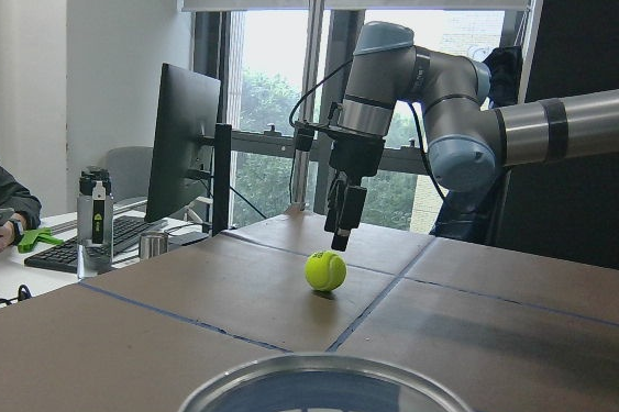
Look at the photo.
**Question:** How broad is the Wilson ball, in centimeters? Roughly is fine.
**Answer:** 6 cm

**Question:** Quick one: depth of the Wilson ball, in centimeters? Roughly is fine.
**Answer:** 80 cm

